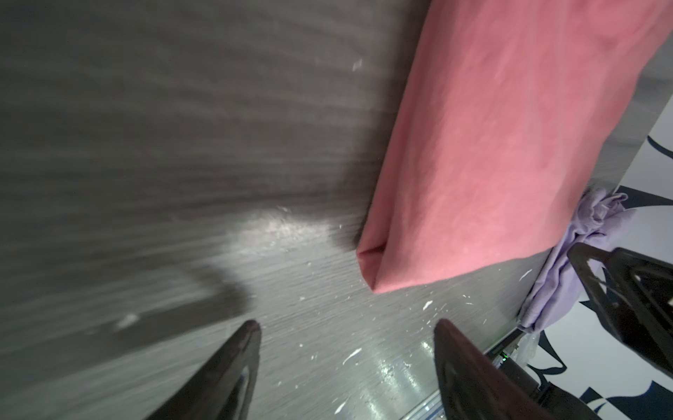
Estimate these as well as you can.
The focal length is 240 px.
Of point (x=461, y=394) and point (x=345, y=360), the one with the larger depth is point (x=345, y=360).
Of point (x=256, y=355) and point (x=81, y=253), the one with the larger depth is point (x=256, y=355).
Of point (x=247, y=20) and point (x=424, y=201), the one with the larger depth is point (x=424, y=201).
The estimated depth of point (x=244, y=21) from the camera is 6.3 cm.
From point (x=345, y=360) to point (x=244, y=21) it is 18.2 cm.
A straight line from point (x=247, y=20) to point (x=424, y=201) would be 7.9 cm long.
